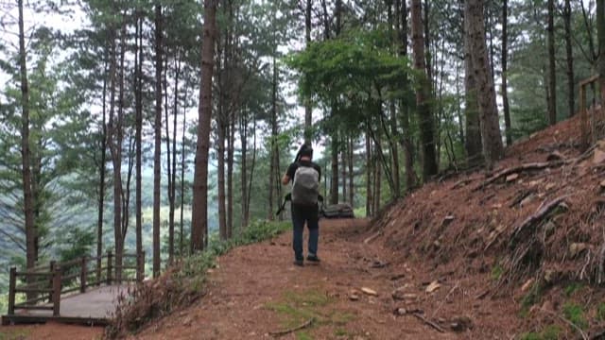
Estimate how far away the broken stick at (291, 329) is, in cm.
364.5
